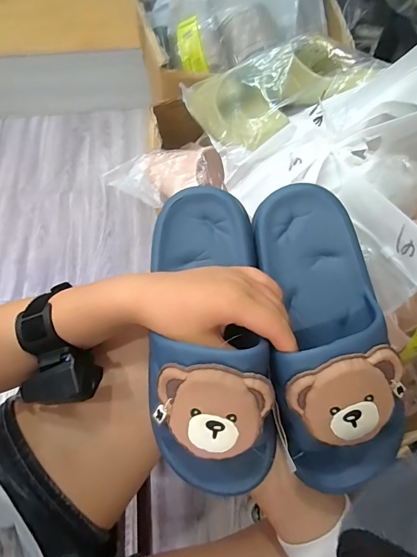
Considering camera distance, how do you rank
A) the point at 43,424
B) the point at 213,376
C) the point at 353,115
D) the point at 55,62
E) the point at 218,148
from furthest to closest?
the point at 55,62 > the point at 218,148 > the point at 353,115 > the point at 43,424 > the point at 213,376

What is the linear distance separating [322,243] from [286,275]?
4.4 centimetres

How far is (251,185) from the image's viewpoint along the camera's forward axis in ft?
1.460

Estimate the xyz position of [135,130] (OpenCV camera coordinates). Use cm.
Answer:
(-28.6, -58.7, 148.1)

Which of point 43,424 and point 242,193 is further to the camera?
point 242,193

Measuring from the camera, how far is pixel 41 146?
1425mm

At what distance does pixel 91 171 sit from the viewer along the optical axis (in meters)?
1.367

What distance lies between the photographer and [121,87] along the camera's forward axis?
169.0 cm

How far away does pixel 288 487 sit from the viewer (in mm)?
366

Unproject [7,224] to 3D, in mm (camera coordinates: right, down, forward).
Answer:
(-686, -185, 1293)

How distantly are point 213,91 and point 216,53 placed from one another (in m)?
0.236

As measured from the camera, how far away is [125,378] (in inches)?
14.16

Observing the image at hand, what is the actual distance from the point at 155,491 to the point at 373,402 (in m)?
0.859

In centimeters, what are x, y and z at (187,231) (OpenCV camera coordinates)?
(-1.9, -4.3, 33.5)

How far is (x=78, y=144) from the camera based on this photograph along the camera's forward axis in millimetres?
1447

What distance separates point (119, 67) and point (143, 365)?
1736mm

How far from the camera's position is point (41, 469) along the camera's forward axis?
36.4cm

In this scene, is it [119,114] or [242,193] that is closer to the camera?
[242,193]

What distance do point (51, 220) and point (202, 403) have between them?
3.900 feet

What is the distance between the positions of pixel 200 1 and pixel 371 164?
24.11 inches

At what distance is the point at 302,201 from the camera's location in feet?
1.113

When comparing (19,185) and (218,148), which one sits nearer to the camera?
(218,148)

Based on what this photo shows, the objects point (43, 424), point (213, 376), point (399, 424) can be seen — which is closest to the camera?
point (213, 376)
